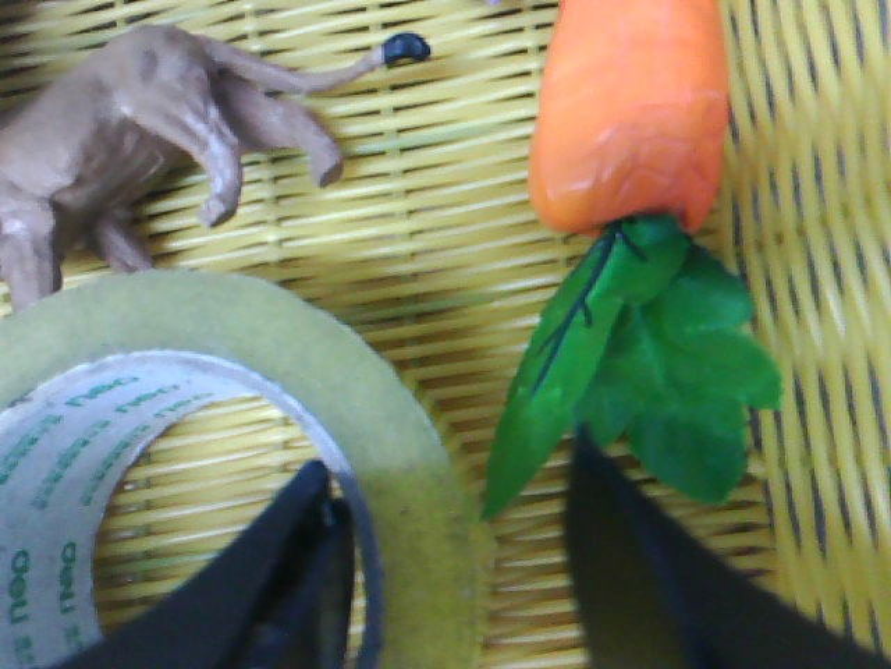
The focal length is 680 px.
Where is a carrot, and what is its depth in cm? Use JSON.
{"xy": [632, 108], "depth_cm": 13.2}
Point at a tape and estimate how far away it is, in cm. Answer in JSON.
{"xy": [116, 356], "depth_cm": 11.9}
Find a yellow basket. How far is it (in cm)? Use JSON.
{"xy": [425, 250], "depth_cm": 17.3}
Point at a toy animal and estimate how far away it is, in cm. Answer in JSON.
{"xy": [164, 94], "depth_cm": 15.5}
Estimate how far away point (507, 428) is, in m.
0.132
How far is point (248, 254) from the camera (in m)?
0.176
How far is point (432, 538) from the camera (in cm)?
10.6
